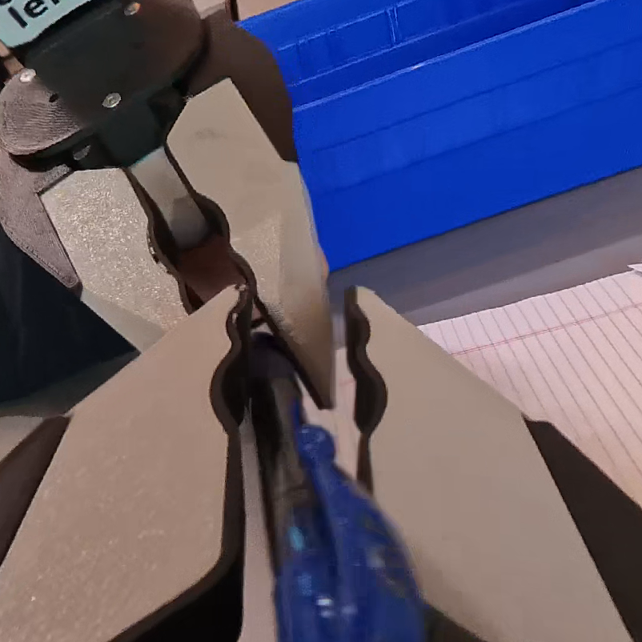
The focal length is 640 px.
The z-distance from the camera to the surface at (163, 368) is ten centimetres.
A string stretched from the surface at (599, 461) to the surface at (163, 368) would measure nineteen centimetres.
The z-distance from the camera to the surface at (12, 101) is twenty-one centimetres.
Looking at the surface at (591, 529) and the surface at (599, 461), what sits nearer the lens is the surface at (591, 529).
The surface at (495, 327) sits thirty-one centimetres from the camera.
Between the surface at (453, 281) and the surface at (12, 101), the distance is twenty-two centimetres.
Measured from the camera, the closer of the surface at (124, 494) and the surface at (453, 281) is the surface at (124, 494).
